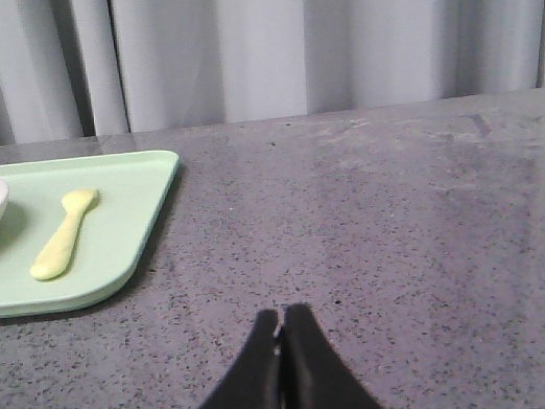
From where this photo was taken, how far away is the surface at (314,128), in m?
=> The surface at (314,128) sits about 0.596 metres away.
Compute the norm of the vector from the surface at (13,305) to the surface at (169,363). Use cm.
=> Roughly 10.2 centimetres in a straight line.
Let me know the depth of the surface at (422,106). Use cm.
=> Close to 63.4 centimetres.
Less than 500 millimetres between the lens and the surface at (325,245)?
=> yes
